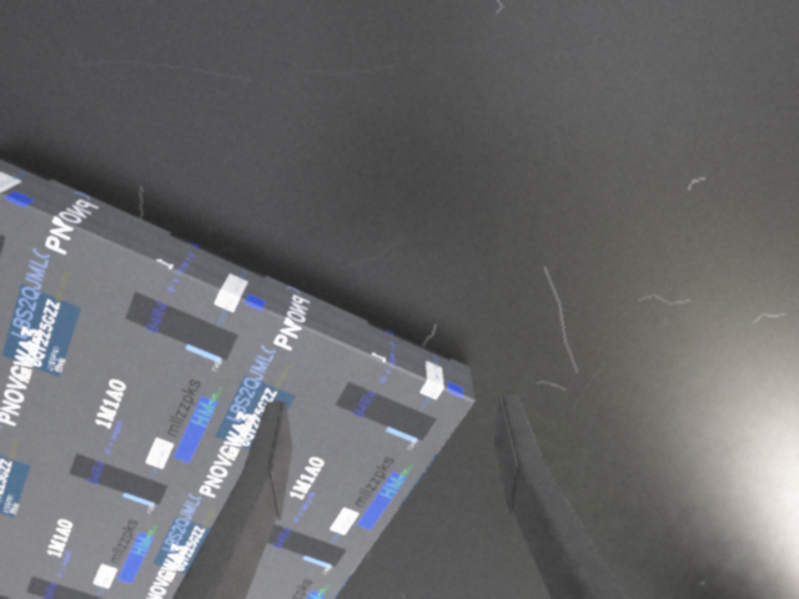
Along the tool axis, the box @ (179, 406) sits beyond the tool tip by 4.7 centimeters.
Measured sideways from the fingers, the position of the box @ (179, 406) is 7.6 centimeters left.
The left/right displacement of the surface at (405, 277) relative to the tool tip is 0.5 centimeters right.
